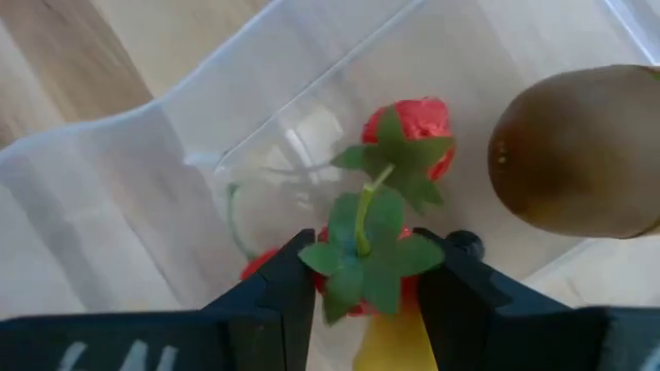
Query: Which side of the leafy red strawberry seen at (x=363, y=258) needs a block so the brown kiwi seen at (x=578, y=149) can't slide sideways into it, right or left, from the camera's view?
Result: right
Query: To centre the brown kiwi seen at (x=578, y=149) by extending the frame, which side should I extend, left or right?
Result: right
